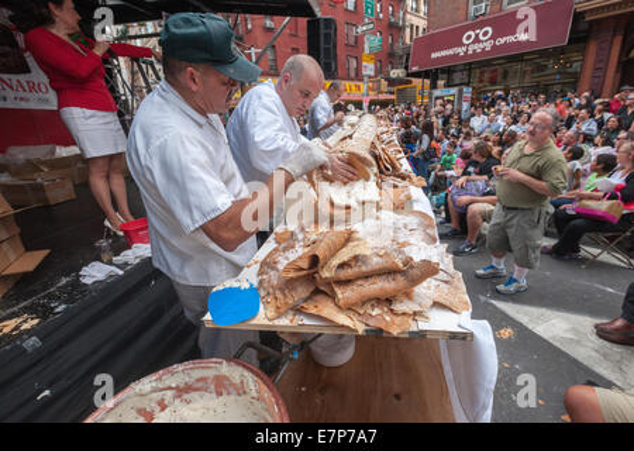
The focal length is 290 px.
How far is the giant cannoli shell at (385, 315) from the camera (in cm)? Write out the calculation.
Edges: (361, 304), (408, 331)
Actual size ≈ 20.6 cm
Size in pixels = √((408 − 361)² + (331 − 304)²) = 54 px
Distance from the camera = focal length × actual size ÷ size in pixels = 290 × 20.6 ÷ 54 = 110.6 cm
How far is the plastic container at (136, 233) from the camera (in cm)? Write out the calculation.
Edges: (120, 229), (148, 223)
Actual size ≈ 23.3 cm
Size in pixels = √((148 − 120)² + (229 − 223)²) = 29 px
Distance from the camera = focal length × actual size ÷ size in pixels = 290 × 23.3 ÷ 29 = 233.0 cm
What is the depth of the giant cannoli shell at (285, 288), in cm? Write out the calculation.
Edges: (274, 248), (292, 309)
Actual size ≈ 26.4 cm
Size in pixels = √((292 − 274)² + (309 − 248)²) = 64 px
Distance from the camera = focal length × actual size ÷ size in pixels = 290 × 26.4 ÷ 64 = 119.6 cm
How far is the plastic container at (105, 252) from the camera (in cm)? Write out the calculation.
Edges: (103, 238), (107, 263)
Actual size ≈ 19.7 cm
Size in pixels = √((107 − 103)² + (263 − 238)²) = 25 px
Distance from the camera = focal length × actual size ÷ size in pixels = 290 × 19.7 ÷ 25 = 228.5 cm
